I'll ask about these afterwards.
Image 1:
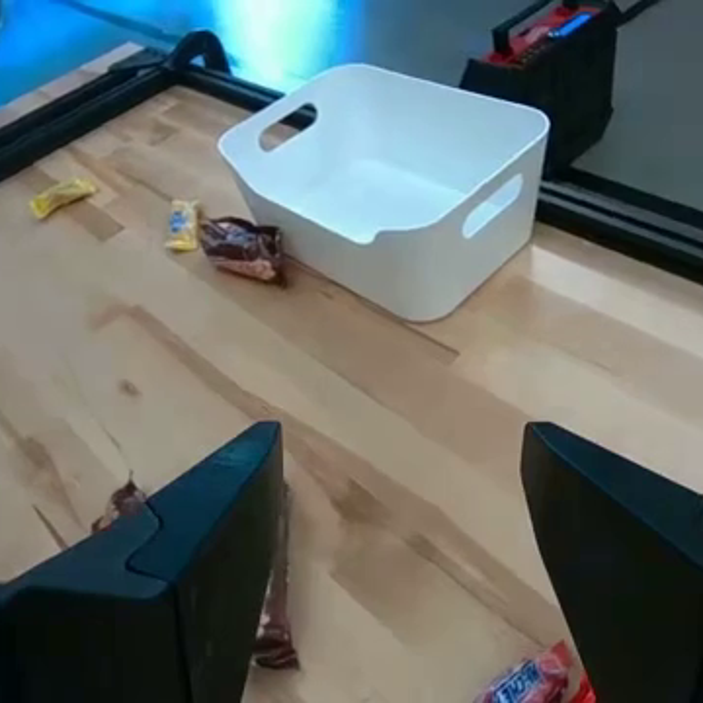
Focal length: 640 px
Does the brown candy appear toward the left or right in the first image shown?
left
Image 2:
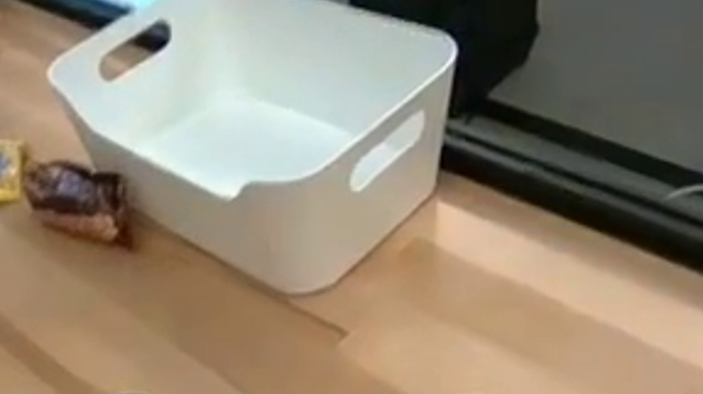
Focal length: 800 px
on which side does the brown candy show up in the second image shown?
left
